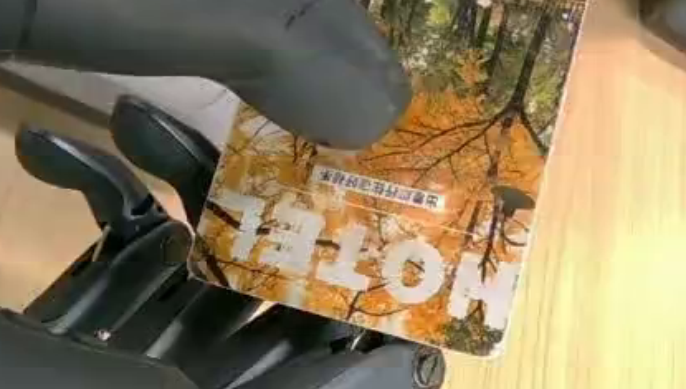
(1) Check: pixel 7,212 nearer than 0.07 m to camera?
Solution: No
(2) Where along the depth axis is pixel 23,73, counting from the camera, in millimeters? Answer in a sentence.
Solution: Pixel 23,73 sits 185 mm from the camera.
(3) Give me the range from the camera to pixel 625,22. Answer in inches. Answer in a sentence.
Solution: Pixel 625,22 has a depth from the camera of 14.1 in.
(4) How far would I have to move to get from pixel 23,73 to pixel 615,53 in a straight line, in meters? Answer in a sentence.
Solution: As the crow flies, pixel 23,73 to pixel 615,53 is 0.273 m.
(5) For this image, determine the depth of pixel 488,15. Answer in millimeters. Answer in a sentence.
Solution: Pixel 488,15 sits 122 mm from the camera.
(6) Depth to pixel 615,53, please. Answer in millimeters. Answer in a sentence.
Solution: Relative to the camera, pixel 615,53 sits at a depth of 348 mm.
